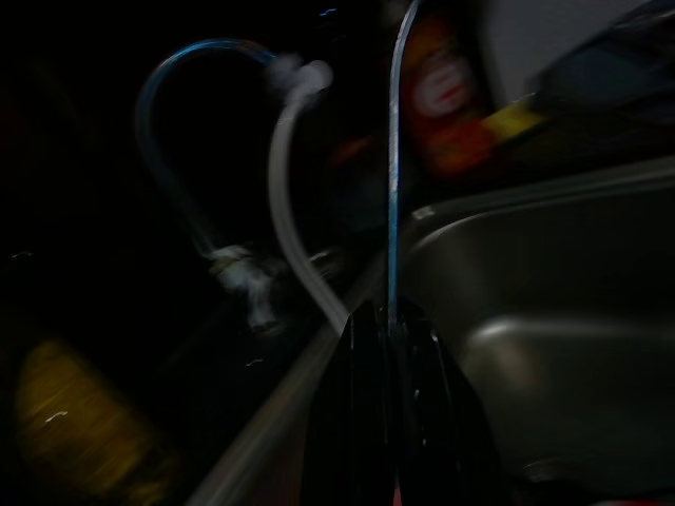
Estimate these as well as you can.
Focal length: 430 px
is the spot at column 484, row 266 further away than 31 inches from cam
No
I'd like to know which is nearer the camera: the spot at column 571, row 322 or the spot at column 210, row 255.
The spot at column 210, row 255
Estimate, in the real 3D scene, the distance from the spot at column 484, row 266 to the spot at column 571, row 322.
4.8 inches
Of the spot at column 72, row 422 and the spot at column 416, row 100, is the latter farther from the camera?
Yes
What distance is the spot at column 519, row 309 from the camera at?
22.0 inches
